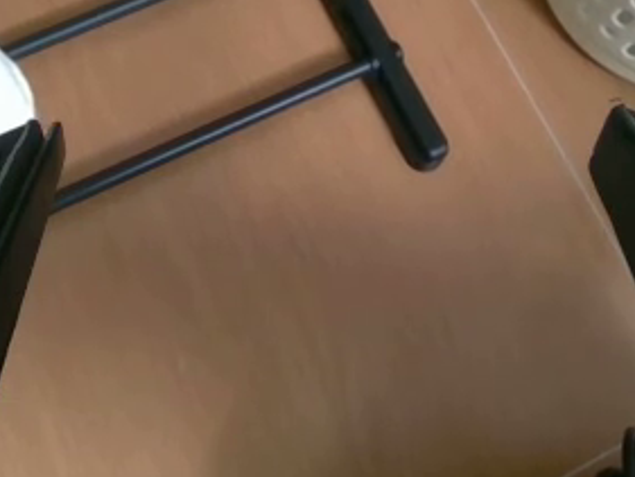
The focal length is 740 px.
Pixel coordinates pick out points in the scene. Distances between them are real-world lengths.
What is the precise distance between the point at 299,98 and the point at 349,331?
0.773 ft

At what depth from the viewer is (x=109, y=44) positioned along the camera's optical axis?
0.751 metres

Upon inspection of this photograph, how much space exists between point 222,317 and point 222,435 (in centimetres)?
10.8

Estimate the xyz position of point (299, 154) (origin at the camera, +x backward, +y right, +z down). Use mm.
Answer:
(-752, -19, -86)

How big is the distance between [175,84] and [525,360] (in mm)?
443

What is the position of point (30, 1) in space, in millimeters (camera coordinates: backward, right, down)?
(-753, -306, -253)

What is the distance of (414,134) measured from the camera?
73.6 centimetres

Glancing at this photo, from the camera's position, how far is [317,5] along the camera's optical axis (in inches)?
30.77

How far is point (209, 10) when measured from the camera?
76.9 cm

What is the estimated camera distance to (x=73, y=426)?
2.271ft

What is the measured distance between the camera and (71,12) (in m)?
0.755

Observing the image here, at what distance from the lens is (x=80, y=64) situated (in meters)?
0.744

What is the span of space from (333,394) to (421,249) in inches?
6.48

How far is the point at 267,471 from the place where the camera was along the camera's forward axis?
703 mm

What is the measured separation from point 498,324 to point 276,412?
0.755 feet

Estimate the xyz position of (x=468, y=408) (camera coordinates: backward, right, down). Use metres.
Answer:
(-0.727, 0.141, 0.159)

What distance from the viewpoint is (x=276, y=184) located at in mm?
745

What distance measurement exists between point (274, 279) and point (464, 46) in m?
0.322
